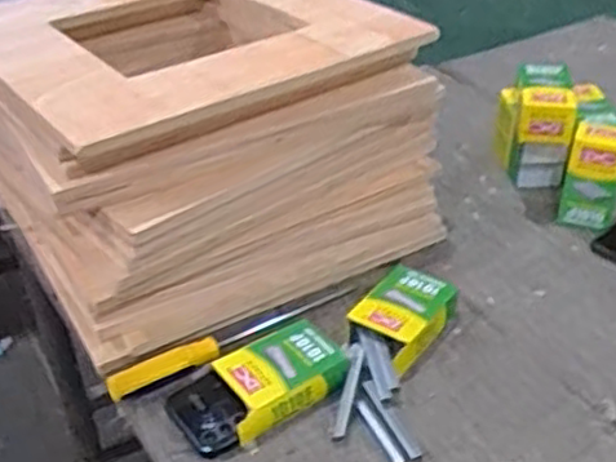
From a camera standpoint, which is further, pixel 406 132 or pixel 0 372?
pixel 0 372

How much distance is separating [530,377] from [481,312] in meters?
0.109

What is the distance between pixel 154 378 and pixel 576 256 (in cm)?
51.4

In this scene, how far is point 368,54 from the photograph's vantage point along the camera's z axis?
882 millimetres

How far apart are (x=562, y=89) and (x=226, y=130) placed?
0.444 metres

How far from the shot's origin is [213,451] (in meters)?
0.722

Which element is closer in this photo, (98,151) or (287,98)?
(98,151)

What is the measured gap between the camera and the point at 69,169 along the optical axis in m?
0.742

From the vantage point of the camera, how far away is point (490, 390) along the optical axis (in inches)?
30.93

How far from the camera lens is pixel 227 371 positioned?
30.50 inches

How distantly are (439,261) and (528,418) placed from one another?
0.254 meters

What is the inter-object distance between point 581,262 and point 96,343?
55.6 cm

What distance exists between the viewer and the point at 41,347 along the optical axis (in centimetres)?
163.1

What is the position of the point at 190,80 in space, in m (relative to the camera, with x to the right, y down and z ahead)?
(-0.114, -0.145, 0.801)

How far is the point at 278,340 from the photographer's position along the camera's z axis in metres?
0.808

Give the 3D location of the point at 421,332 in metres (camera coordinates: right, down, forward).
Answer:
(0.113, 0.101, 0.813)

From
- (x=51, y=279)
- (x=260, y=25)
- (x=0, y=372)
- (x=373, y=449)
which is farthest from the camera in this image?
(x=0, y=372)

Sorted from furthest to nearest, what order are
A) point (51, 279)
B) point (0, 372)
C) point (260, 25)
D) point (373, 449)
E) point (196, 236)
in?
point (0, 372)
point (260, 25)
point (51, 279)
point (196, 236)
point (373, 449)

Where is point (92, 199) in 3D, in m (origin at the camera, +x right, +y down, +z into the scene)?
(-0.196, -0.029, 0.751)

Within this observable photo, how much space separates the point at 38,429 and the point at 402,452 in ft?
3.052

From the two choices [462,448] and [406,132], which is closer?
[462,448]

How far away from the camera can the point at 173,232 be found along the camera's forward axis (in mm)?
767

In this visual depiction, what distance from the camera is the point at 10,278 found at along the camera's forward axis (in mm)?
1913
